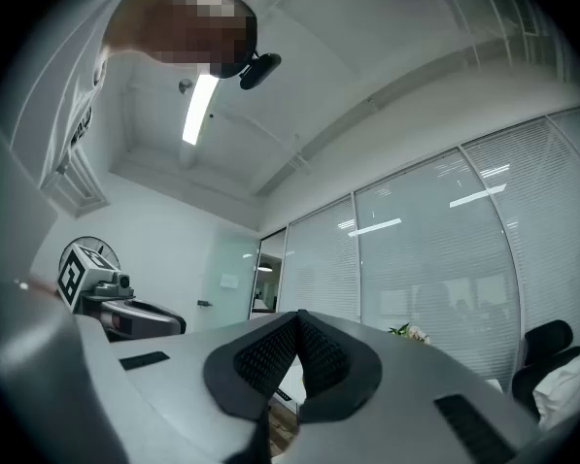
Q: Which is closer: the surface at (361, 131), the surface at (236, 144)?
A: surface at (361, 131)
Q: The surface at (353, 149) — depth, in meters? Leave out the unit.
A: 1.62
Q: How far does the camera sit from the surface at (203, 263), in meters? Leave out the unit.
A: 2.08
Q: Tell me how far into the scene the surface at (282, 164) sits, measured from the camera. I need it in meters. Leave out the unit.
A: 2.35
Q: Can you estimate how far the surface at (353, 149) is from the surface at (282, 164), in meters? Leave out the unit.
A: 1.18
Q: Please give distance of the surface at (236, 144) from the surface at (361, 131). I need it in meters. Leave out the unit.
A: 1.92
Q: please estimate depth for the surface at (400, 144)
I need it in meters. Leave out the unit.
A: 1.10
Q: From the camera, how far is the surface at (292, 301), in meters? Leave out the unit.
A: 1.59
